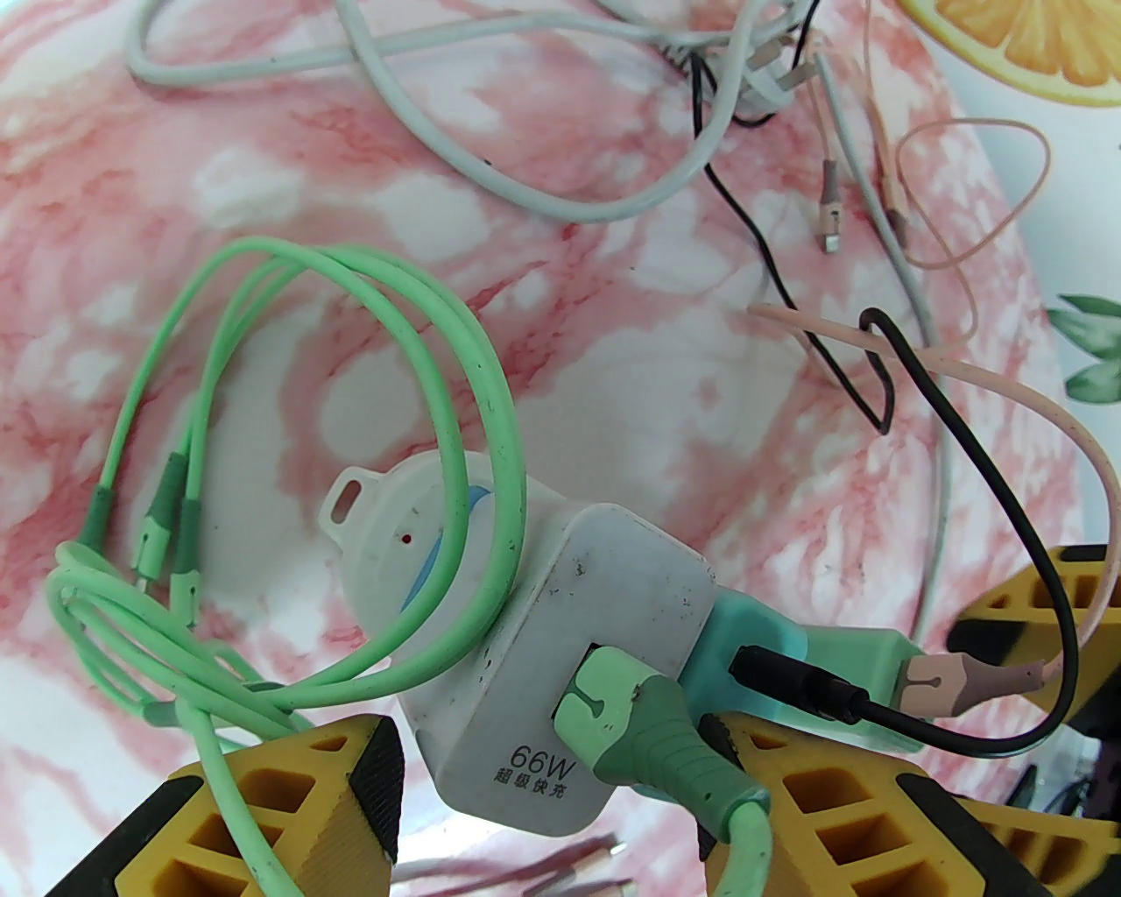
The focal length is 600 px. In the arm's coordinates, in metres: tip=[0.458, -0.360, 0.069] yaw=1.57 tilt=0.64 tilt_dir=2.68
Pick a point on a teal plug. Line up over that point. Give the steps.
Teal plug: at (772, 640)
Going straight down, the gripper lands at: (512, 723)
Error right in the image ≈ 0.042 m
Error up in the image ≈ 0.013 m
Image right, in the arm's axes = (cos(yaw), sin(yaw)) = (cos(1.57), sin(1.57)) = (0.001, 1.000)
Image up, in the arm's axes = (-sin(yaw), cos(yaw)) = (-1.000, 0.001)
Move = error right × image right + error up × image up = 0.042 × (0.001, 1.000) + 0.013 × (-1.000, 0.001) = (-0.013, 0.042) m
Target = tip + move = (0.458, -0.360) + (-0.013, 0.042) = (0.445, -0.318) m
Length of the move = √((-0.013)² + 0.042²) = 0.044 m
Lined up to begin with (within 0.02 m)? 0.044 ≥ 0.02, so no
